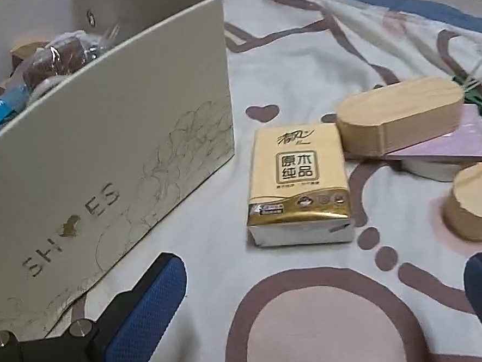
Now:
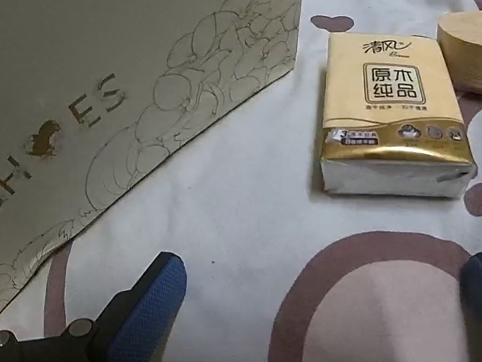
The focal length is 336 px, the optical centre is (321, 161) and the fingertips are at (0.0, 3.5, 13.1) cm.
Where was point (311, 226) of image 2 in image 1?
[247, 270]
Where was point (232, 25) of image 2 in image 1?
[183, 138]
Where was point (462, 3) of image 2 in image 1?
[368, 78]
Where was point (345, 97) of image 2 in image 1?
[262, 181]
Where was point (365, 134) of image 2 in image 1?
[275, 207]
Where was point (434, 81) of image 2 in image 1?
[328, 160]
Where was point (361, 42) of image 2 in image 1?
[276, 135]
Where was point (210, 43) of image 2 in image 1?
[170, 153]
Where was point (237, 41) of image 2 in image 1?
[188, 148]
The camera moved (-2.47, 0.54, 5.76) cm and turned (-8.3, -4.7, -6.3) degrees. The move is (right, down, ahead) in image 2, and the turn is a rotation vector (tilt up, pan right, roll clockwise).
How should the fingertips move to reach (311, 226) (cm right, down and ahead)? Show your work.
Match in image 1: (247, 270)
Lens distortion: too large to triangulate
Depth ≈ 11.5 cm
Right of the camera = (x − centre x) × depth / focal length = (311 − 321) × 11.5 / 336 = -0.3 cm
Down from the camera = (y − centre y) × depth / focal length = (226 − 161) × 11.5 / 336 = 2.2 cm
From the fingertips = (right, down, depth) − fingertips = (-0.3, 2.2, 11.5) − (0.0, 3.5, 13.1) = (-0.3, -1.3, -1.6) cm
If I closed now, would that point be between the fingertips? maybe
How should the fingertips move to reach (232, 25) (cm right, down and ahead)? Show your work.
Match in image 1: (183, 138)
Lens distortion: too large to triangulate
Depth ≈ 11.4 cm
Right of the camera ≈ -3.3 cm
Down from the camera ≈ -5.0 cm
From the fingertips = (right, down, depth) − fingertips = (-3.3, -5.0, 11.4) − (0.0, 3.5, 13.1) = (-3.3, -8.5, -1.7) cm
If I closed now, would that point be between the fingertips? no
